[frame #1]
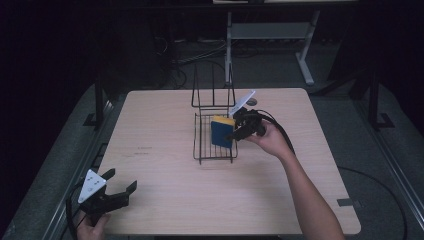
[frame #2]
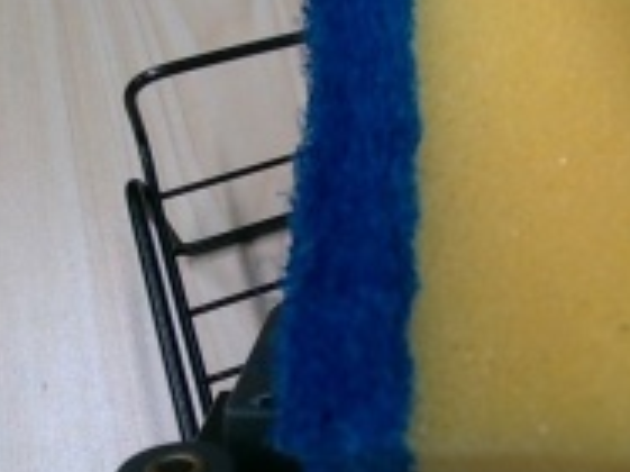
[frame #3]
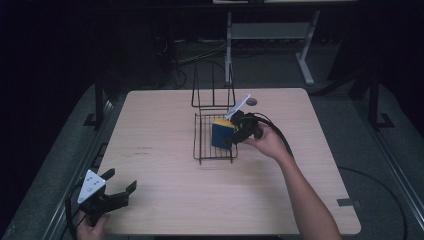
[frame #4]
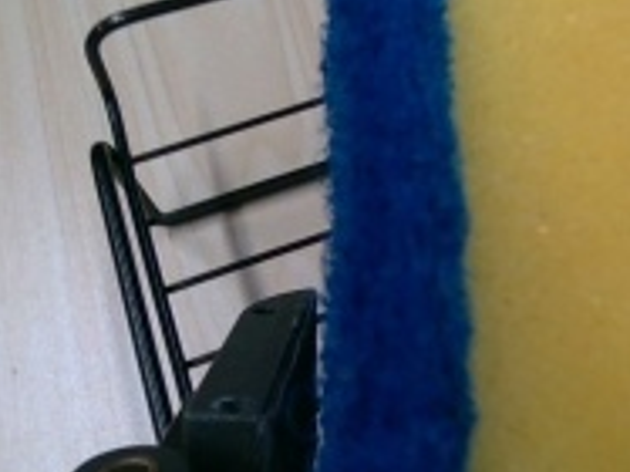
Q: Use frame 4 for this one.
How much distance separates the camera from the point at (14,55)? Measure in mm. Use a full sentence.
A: The range from the camera to the point at (14,55) is 246 mm.
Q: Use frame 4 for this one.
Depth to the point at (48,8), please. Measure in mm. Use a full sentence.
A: Seen from the camera, the point at (48,8) lies at a depth of 253 mm.
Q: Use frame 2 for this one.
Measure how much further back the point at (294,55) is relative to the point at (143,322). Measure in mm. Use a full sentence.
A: The range offset of the point at (294,55) beyond the point at (143,322) is 40 mm.
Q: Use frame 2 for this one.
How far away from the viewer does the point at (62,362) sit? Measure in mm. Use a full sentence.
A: Judging by eye, the point at (62,362) is 220 mm from the camera.
